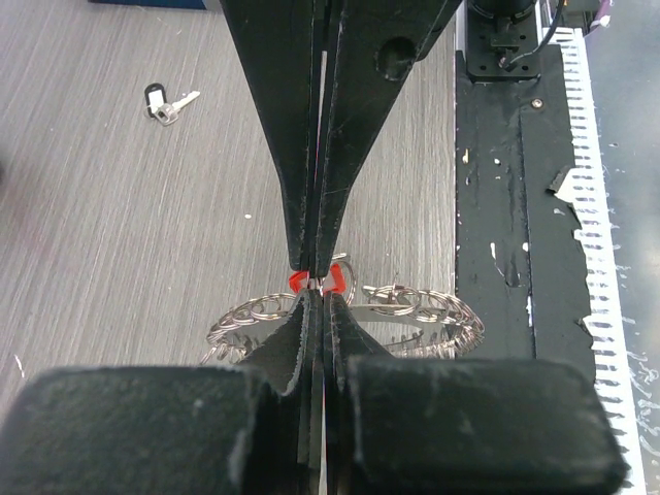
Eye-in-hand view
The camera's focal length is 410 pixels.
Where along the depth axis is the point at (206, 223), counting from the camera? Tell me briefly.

0.382 m from the camera.

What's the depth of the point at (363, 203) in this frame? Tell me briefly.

Somewhere near 0.373 m.

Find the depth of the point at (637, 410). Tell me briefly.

0.292 m, roughly.

